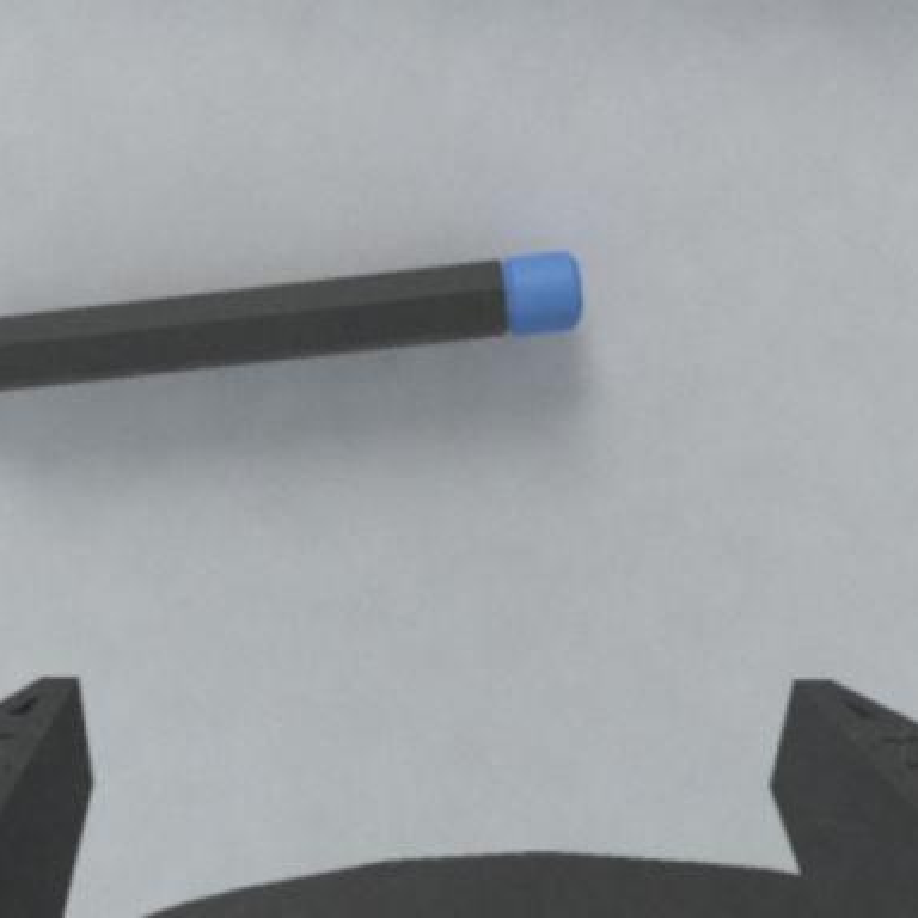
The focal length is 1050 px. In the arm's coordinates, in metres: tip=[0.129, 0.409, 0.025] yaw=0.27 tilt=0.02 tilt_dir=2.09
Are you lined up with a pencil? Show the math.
Pencil: pixel (252, 326)
Spot straight below the gripper: (414, 542)
Offset right in the image ≈ -0.020 m
Offset up in the image ≈ 0.033 m
Image right, in the arm's axes = (cos(yaw), sin(yaw)) = (cos(0.27), sin(0.27)) = (0.964, 0.267)
Image up, in the arm's axes = (-sin(yaw), cos(yaw)) = (-0.267, 0.964)
Move = offset right × image right + offset up × image up = -0.020 × (0.964, 0.267) + 0.033 × (-0.267, 0.964) = (-0.028, 0.026) m
Goal = tip + move = (0.129, 0.409) + (-0.028, 0.026) = (0.101, 0.435) m
Length of the move = √((-0.028)² + 0.026²) = 0.038 m
Lined up (within 0.02 m)? 0.038 ≥ 0.02, so no
